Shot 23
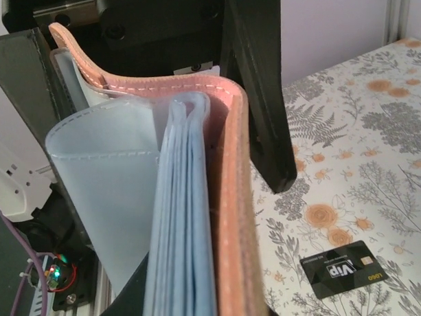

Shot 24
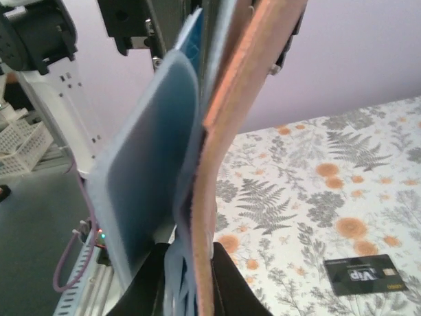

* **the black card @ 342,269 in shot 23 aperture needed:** 2 inches.
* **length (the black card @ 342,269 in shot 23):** 3 inches.
